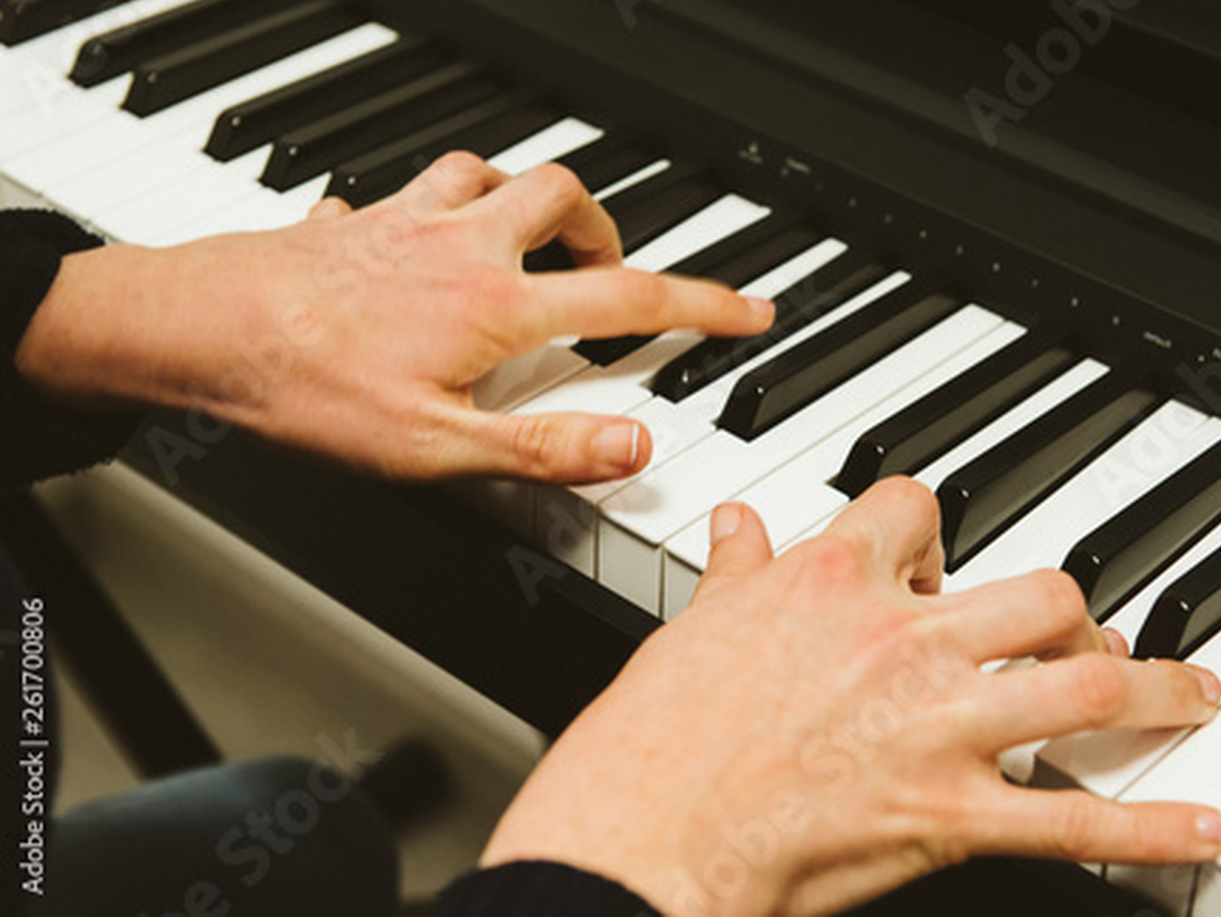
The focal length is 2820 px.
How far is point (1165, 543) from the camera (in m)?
0.726
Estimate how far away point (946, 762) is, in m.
0.642
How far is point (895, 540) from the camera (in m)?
0.685
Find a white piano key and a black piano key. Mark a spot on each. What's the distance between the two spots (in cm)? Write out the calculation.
White piano key: at (751, 461), depth ≈ 74.9 cm
Black piano key: at (725, 271), depth ≈ 82.0 cm
Offset in the image plane ≈ 5.5 cm
Depth offset = 82.0 - 74.9 = 7.1 cm
Straight-line distance = √(offset in the image plane² + depth offset²) = √(5.5² + 7.1²) = 9.0 cm
